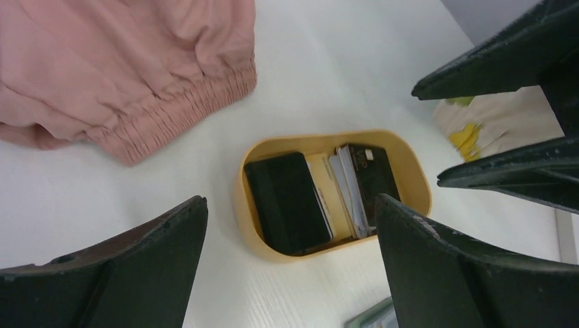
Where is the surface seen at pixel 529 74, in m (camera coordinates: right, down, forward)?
(0.123, -0.047, 0.153)

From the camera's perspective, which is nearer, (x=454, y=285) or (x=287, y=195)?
(x=454, y=285)

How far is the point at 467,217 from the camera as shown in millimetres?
357

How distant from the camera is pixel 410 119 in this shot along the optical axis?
0.39 m

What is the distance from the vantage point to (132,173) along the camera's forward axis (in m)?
0.23

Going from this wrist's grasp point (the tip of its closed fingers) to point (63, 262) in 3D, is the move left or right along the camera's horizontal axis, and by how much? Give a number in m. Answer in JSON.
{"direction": "left", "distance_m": 0.055}

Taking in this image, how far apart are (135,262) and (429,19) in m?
0.60

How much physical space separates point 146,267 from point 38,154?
198 millimetres

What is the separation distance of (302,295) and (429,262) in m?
0.18

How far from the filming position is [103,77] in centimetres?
21.5

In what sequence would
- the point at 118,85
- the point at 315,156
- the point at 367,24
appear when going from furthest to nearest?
the point at 367,24 > the point at 315,156 > the point at 118,85

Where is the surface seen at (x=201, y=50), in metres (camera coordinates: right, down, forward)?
(-0.080, -0.098, 0.253)

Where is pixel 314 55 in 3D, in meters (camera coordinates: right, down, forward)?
(0.025, -0.138, 0.371)

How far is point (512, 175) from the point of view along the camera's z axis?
128 millimetres

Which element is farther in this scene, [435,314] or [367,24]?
[367,24]

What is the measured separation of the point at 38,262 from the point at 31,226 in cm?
2.5

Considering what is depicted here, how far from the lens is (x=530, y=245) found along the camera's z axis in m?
0.38

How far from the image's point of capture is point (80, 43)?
21.8cm

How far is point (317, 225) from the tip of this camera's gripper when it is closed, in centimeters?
11.3

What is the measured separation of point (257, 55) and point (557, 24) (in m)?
0.27

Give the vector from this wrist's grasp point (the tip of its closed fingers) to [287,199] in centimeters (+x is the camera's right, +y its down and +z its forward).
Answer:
(-0.4, 1.2, 10.9)

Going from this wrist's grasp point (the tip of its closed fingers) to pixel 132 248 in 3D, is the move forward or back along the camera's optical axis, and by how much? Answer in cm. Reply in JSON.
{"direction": "back", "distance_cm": 6.7}

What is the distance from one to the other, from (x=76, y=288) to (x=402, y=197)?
30.6 centimetres

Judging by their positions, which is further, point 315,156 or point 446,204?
point 446,204

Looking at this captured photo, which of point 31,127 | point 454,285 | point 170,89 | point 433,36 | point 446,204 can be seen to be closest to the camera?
point 454,285

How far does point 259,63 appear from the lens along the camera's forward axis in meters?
0.33

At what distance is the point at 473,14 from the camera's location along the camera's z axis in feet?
1.86
